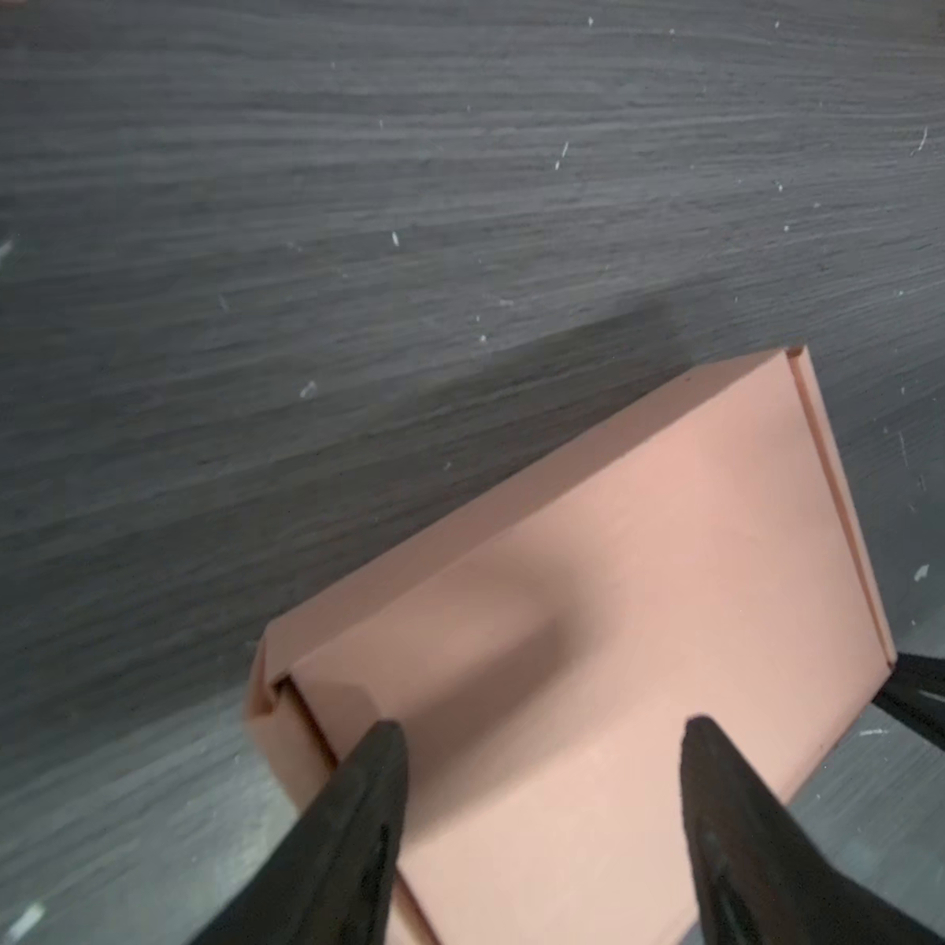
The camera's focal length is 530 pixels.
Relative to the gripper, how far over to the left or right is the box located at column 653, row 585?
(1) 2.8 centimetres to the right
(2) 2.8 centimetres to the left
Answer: (1) 2.8 centimetres to the right
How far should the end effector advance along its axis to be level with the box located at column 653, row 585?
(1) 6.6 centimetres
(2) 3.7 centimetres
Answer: (2) 3.7 centimetres
